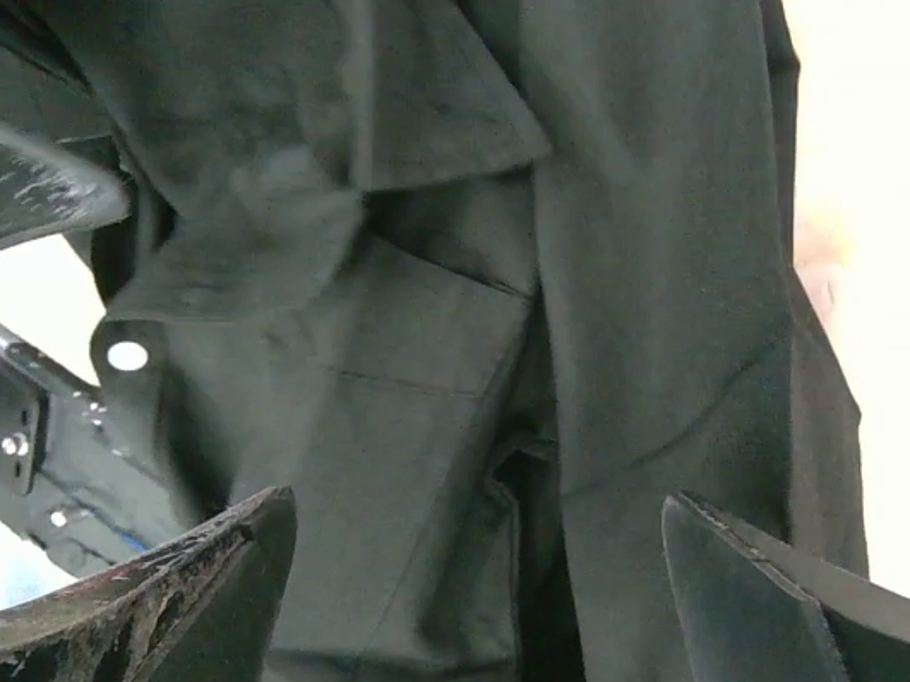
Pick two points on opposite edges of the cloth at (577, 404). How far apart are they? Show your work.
Actual size ≈ 25.5 cm
Edges: (108, 404), (854, 404)
Apparent size = 854 - 108 = 746 px
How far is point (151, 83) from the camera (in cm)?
22.9
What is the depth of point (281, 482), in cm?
19.1
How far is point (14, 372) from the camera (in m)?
0.381
